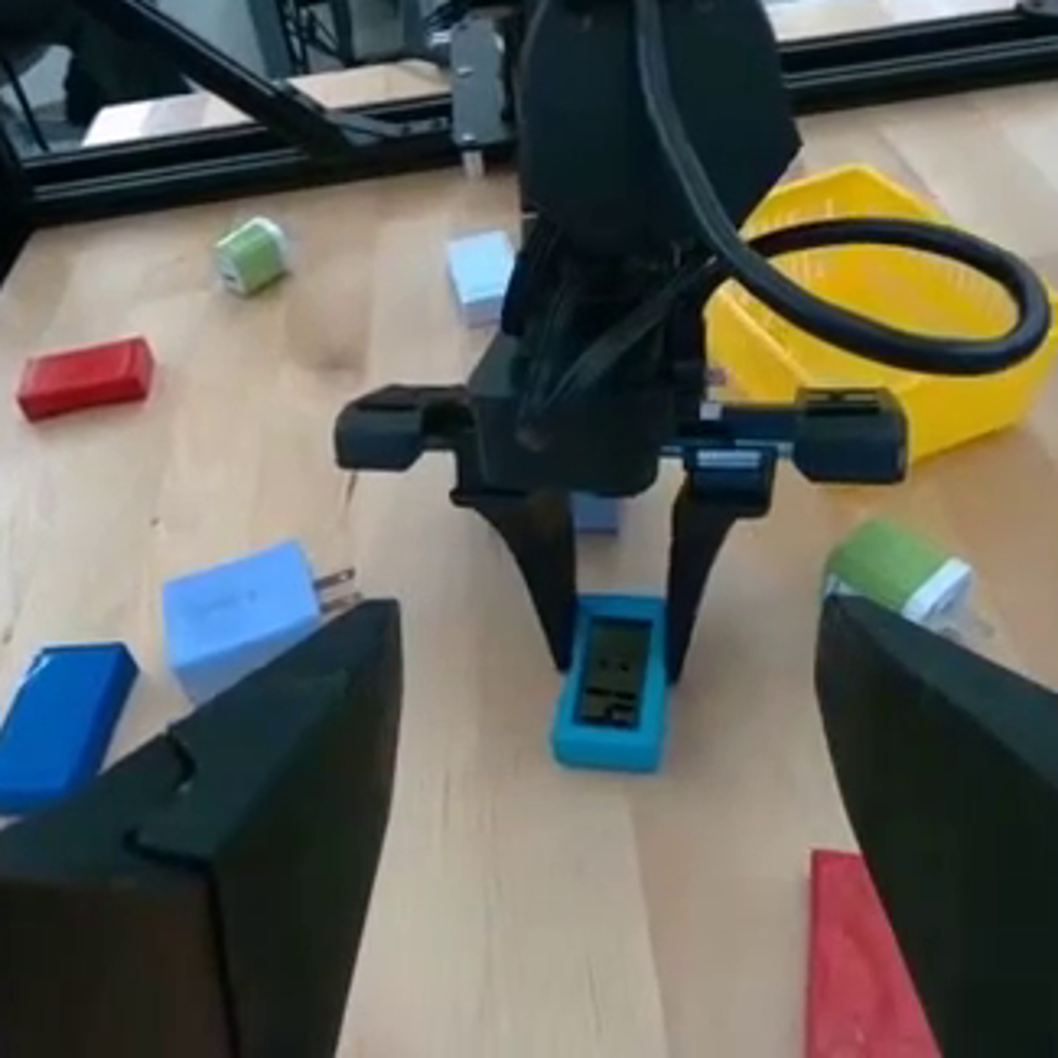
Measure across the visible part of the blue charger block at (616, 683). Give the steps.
Actual span ≈ 3.3 cm
Endpoints: (564, 683), (665, 683)
Apparent span = 665 - 564 = 101 px
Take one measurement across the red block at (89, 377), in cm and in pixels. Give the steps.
Actual span ≈ 6.7 cm
Endpoints: (16, 393), (150, 365)
Apparent span = √((150 - 16)² + (393 - 365)²) = 137 px
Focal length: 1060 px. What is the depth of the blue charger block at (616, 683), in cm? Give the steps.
Distance from the camera = focal length · actual span / apparent span = 1060 · 3.3 / 101 = 34.6 cm
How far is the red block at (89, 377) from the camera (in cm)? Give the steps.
Distance from the camera = focal length · actual span / apparent span = 1060 · 6.7 / 137 = 51.8 cm
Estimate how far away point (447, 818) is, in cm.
34.0
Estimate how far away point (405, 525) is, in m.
0.443
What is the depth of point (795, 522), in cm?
41.6
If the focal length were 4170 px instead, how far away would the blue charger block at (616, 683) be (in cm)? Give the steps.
Distance from the camera = focal length · actual span / apparent span = 4170 · 3.3 / 101 = 136.2 cm
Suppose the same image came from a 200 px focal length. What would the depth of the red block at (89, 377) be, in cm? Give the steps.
Distance from the camera = focal length · actual span / apparent span = 200 · 6.7 / 137 = 9.8 cm
